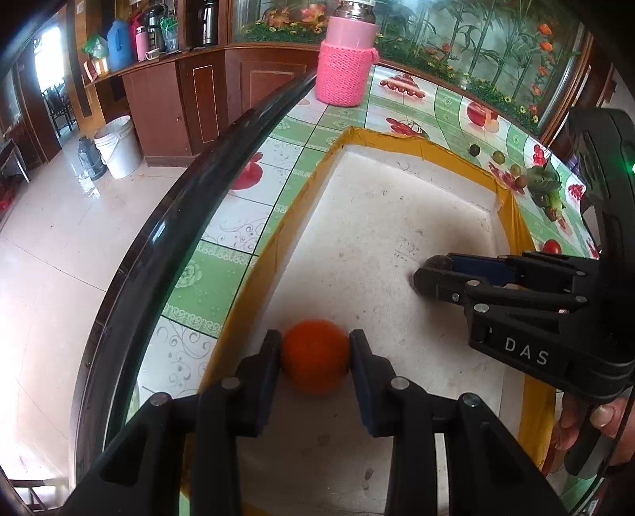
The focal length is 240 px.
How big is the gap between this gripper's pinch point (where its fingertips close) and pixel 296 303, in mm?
23

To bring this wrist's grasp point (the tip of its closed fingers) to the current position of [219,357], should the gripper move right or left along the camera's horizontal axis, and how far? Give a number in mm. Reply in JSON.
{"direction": "left", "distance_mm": 38}

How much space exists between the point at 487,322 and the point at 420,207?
0.494 ft

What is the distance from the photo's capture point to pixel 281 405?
4.42 inches

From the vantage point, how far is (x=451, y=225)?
0.644 ft

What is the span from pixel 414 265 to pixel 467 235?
3.19 inches

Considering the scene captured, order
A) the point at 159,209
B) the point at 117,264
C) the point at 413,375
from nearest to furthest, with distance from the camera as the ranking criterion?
the point at 413,375
the point at 159,209
the point at 117,264

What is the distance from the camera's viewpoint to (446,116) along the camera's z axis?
1.180ft

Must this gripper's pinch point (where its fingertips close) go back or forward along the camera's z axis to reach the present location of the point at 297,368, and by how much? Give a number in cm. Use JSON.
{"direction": "back", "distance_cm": 3.2}

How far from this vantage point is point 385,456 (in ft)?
0.34

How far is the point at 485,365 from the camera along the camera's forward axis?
0.13 meters

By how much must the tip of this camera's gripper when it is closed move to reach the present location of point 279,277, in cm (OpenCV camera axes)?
(-2.0, -3.2, 1.4)

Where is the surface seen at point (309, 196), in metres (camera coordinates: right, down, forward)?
(-0.003, -0.051, 0.156)

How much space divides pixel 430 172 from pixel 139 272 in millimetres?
269

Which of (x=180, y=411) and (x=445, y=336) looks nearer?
(x=180, y=411)

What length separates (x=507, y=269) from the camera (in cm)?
12.0

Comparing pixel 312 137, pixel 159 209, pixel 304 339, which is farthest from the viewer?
pixel 312 137

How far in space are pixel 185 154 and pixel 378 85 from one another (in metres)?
1.25

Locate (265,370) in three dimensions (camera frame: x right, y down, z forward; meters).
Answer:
(-0.018, 0.036, 0.085)

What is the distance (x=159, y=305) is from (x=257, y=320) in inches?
2.54

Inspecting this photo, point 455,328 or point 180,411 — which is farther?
point 455,328

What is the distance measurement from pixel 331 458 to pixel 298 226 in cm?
13.9

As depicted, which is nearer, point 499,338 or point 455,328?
point 499,338

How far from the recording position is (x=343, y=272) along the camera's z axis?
0.514ft

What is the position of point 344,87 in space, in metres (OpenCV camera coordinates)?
(0.044, -0.262, 0.267)

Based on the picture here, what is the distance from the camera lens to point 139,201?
1.10m

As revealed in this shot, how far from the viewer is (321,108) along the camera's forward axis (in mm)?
288
